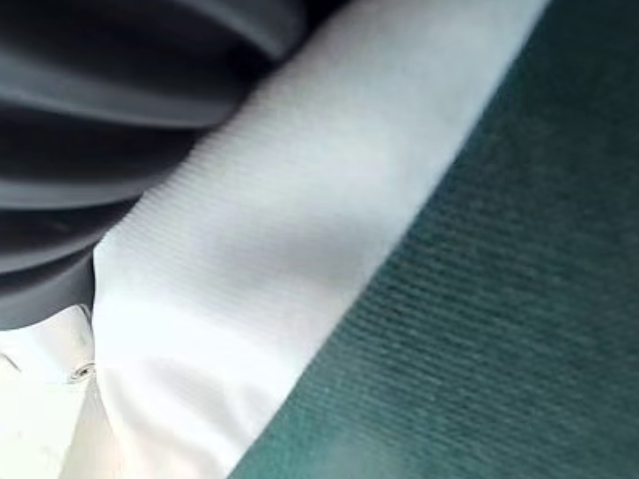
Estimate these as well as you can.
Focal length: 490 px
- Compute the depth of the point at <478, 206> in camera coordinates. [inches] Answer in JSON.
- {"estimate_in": 2.8}
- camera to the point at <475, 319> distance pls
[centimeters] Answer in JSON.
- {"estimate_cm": 7.0}
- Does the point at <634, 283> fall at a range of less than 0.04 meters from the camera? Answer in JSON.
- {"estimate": false}
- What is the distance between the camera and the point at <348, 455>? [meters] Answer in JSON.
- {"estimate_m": 0.077}
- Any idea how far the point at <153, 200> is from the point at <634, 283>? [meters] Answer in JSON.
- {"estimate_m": 0.071}
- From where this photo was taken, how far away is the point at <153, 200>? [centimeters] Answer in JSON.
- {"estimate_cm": 8.2}
